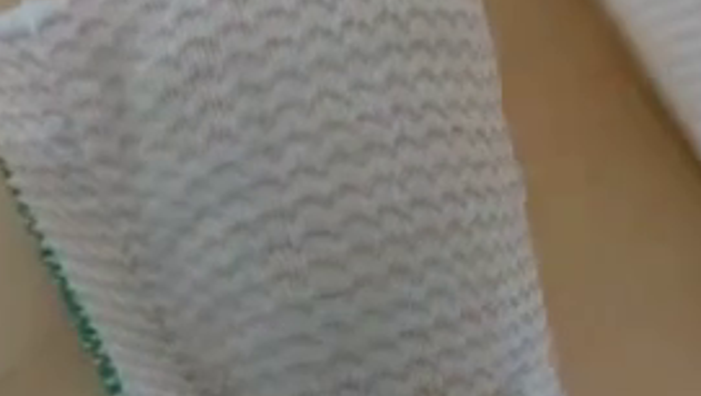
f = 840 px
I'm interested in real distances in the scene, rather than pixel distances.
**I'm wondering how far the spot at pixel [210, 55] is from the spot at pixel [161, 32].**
0.006 m

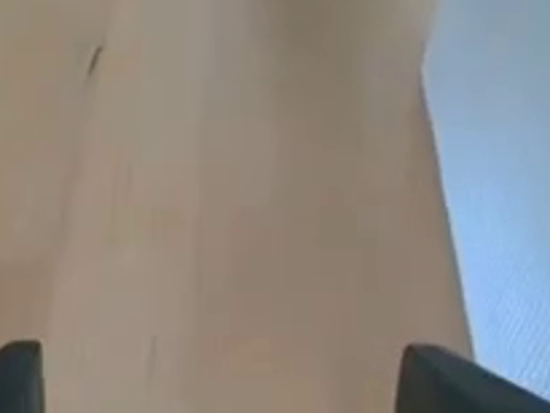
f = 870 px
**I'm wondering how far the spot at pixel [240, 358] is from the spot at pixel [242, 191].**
0.080 m

